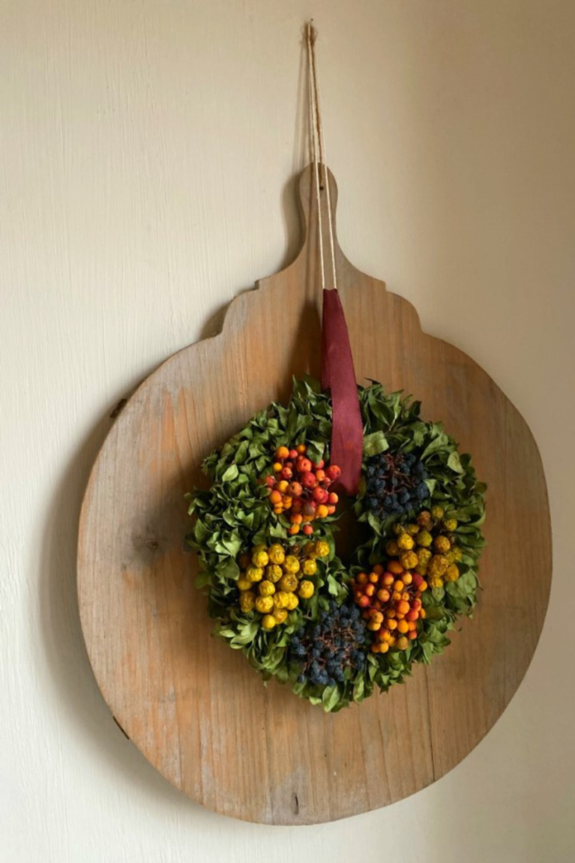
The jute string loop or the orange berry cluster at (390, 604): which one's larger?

the jute string loop

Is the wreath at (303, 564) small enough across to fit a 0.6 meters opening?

yep

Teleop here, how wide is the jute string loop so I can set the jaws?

0.011 meters

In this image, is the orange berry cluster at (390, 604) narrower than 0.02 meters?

nope

